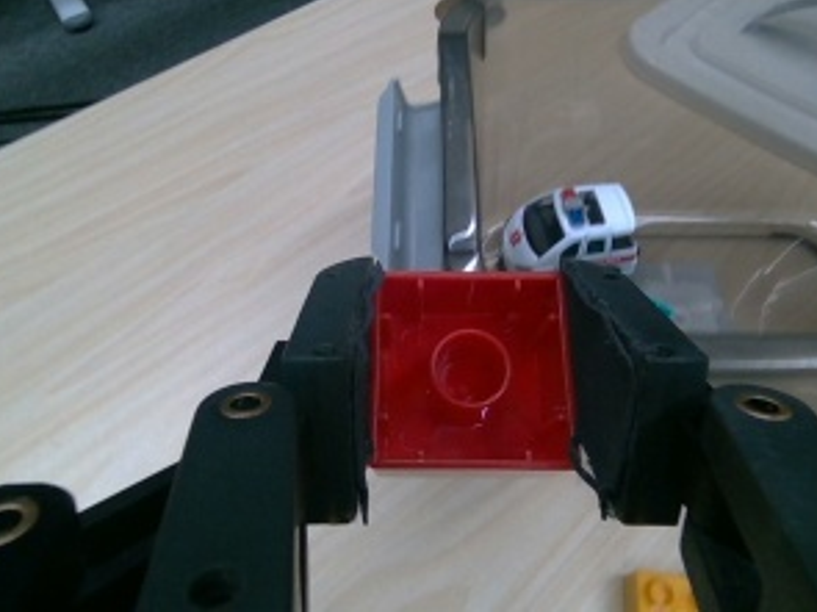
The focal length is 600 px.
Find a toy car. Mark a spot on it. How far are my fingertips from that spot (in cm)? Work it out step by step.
Where the fingertips would meet: pixel (466, 320), depth ≈ 11.4 cm
Toy car: pixel (577, 222), depth ≈ 27.6 cm
Ahead = object depth − fingertip depth = 27.6 − 11.4 = 16.2 cm
Right of the fingertips ≈ 6.5 cm
Down from the fingertips ≈ -3.4 cm
Distance = √(ahead² + right² + down²) = √(16.2² + 6.5² + (-3.4)²) = 17.8 cm
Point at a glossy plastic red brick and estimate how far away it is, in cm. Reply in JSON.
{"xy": [474, 405], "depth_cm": 9.4}
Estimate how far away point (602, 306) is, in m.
0.090
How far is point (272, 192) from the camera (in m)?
0.345
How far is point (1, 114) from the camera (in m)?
1.313
